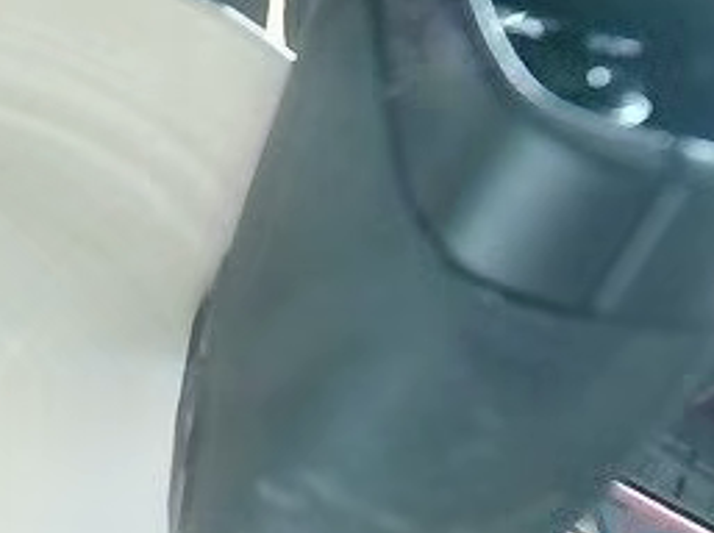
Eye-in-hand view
Estimate the camera's range to point (243, 226). Measure in centimeters.
Answer: It's roughly 8.5 centimeters from the lens.
Which is closer to the camera if you compare point (309, 292) and point (193, 381)?
Answer: Point (309, 292) is nearer the lens.
Say the depth of point (20, 240). Measure in centimeters.
Answer: Somewhere near 9.6 centimeters.
